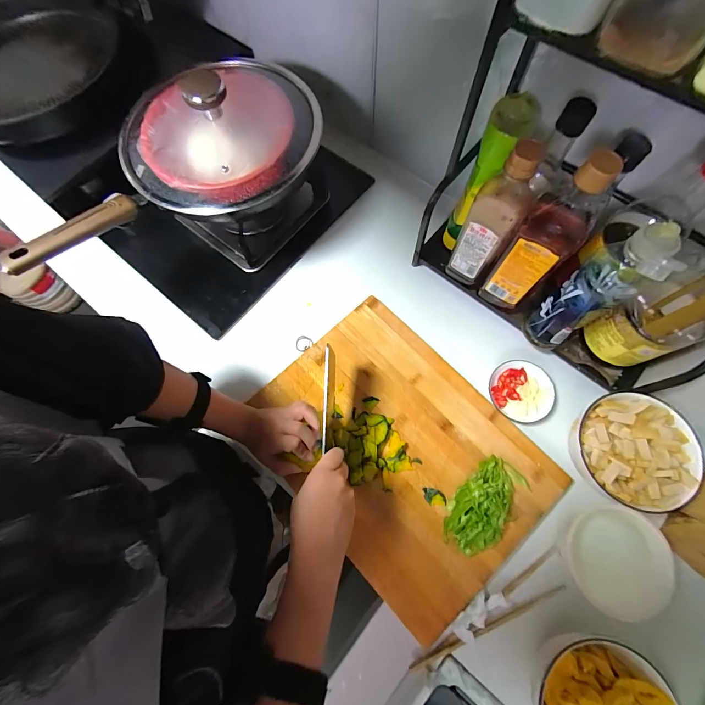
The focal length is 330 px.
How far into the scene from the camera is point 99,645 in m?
0.203

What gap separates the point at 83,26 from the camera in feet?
2.109

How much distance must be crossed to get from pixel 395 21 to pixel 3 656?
3.039ft

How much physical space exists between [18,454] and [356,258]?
0.576 metres

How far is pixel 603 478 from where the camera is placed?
42.1 centimetres

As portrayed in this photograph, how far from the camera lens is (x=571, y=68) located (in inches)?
16.56

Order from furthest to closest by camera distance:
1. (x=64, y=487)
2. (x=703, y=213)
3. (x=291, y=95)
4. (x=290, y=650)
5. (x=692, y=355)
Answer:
(x=291, y=95), (x=692, y=355), (x=703, y=213), (x=290, y=650), (x=64, y=487)

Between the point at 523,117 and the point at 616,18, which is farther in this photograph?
the point at 523,117

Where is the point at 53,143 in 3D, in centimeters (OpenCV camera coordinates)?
(-53.6, -37.2, 59.9)

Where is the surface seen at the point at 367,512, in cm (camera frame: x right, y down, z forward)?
(2.1, 23.6, 47.8)

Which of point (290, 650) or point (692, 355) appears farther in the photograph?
point (692, 355)

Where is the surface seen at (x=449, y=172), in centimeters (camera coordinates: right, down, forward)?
(13.4, -24.7, 46.9)

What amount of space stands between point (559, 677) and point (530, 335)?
43.0 cm

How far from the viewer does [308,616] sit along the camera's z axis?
11.04 inches

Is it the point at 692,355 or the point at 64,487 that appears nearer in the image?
the point at 64,487

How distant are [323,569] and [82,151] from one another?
2.633 feet

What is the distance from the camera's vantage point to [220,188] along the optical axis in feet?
1.588

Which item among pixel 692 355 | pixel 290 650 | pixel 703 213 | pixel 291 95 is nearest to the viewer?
pixel 290 650

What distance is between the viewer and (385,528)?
0.465m

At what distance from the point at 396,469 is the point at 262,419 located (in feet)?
0.680

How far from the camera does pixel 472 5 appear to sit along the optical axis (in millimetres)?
576

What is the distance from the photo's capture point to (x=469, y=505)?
0.449m

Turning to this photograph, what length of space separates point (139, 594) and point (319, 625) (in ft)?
0.482
